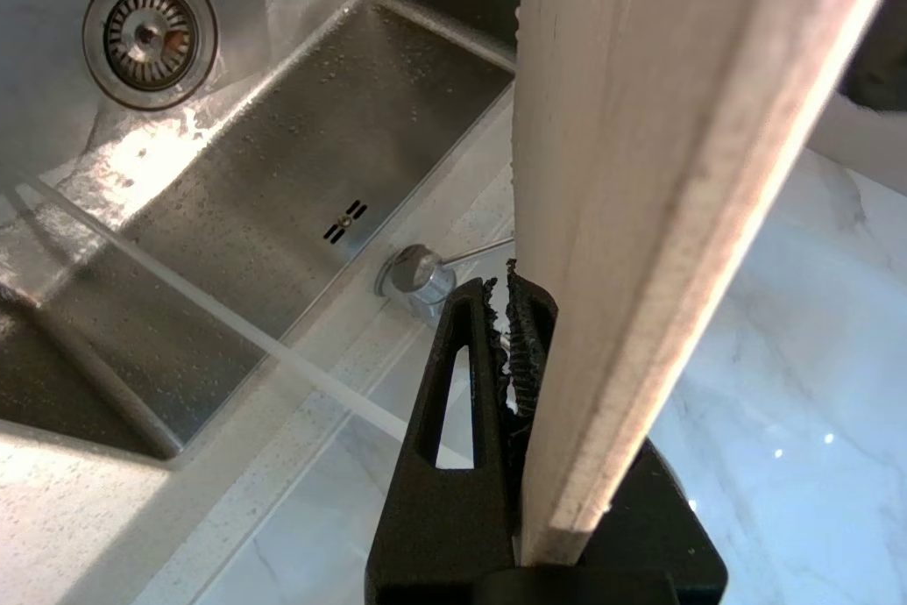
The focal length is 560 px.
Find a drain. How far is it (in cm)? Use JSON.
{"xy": [147, 36], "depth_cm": 46.6}
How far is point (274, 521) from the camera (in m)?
0.542
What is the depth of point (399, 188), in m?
0.537
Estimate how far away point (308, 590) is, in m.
0.523
